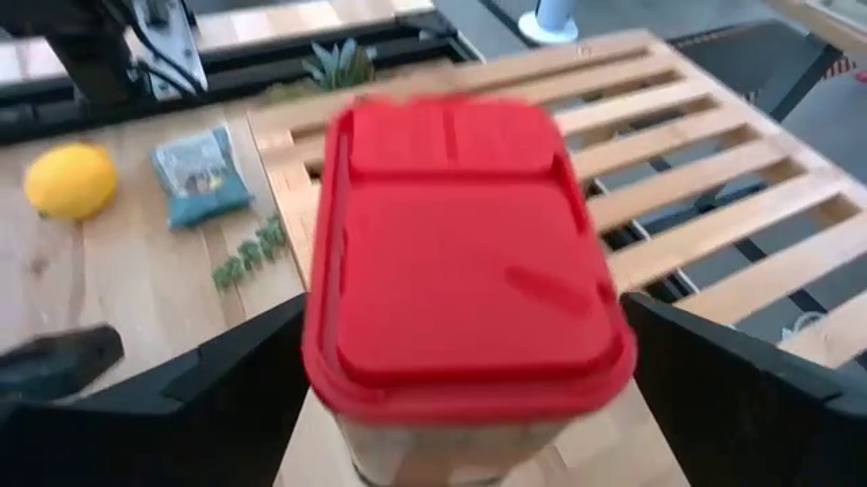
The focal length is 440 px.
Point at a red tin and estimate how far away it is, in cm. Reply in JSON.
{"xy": [461, 257], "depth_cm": 6.9}
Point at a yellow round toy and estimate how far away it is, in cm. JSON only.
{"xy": [68, 179], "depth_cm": 33.6}
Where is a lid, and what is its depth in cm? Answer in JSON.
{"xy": [468, 291], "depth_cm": 6.6}
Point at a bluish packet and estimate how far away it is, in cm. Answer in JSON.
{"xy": [201, 173], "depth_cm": 37.6}
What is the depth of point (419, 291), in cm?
6.5
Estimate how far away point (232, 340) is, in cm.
7.6
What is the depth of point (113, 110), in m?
0.422
